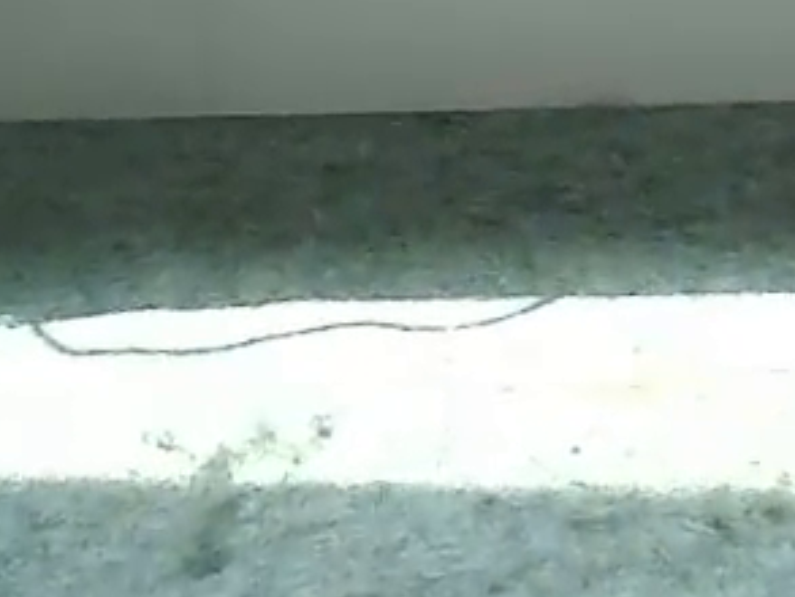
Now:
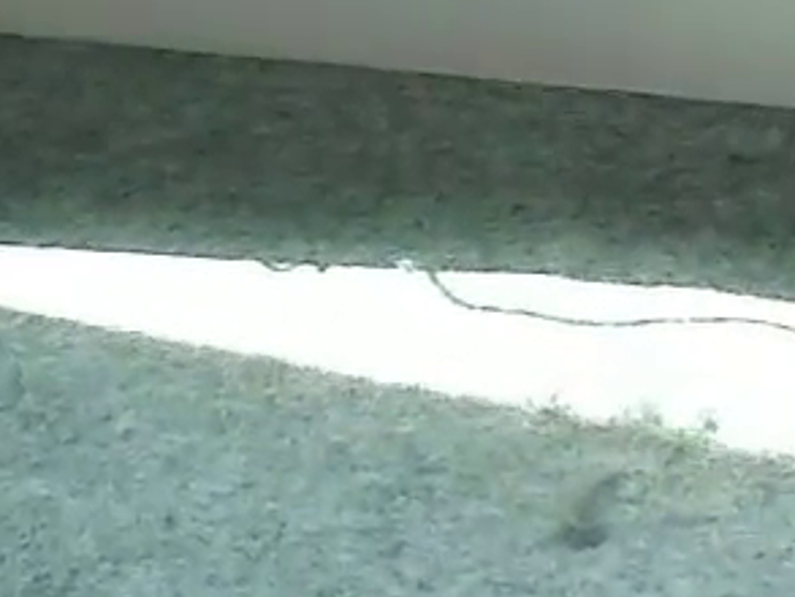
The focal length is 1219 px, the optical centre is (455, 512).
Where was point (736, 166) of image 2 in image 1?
[333, 177]
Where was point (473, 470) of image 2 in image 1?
[91, 518]
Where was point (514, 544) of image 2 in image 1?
[137, 584]
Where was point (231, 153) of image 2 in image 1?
out of view
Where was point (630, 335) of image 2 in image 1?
[241, 356]
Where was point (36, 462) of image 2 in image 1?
out of view
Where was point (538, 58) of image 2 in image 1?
[128, 93]
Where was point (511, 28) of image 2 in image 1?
[93, 67]
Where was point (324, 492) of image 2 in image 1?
out of view
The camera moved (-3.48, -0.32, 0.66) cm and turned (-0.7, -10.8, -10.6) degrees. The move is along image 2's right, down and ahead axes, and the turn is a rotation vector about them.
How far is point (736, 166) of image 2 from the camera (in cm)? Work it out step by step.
In image 1: (333, 177)
Lens distortion: small
Corrected for the turn = (333, 177) rotated by (0.7, 10.8, 10.6) degrees = (628, 164)
Disparity in x = 628 - 736 = -108 px
Pixels from centre = 628 - 455 = 173 px
Depth = (focal length × move right - pixels from centre × move ahead) / disparity = (1219 × (-3.48) - 173 × 0.66) / (-108) = (-4242.12 - 114.18) / (-108) = -4356.3 / (-108) = 40.3 cm
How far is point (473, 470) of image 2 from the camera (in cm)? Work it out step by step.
In image 1: (91, 518)
Lens distortion: small
Corrected for the turn = (91, 518) rotated by (0.7, 10.8, 10.6) degrees = (336, 459)
Disparity in x = 336 - 473 = -137 px
Pixels from centre = 336 - 455 = -119 px
Depth = (focal length × move right - pixels from centre × move ahead) / disparity = (1219 × (-3.48) - (-119) × 0.66) / (-137) = (-4242.12 - (-78.54)) / (-137) = -4163.58 / (-137) = 30.4 cm
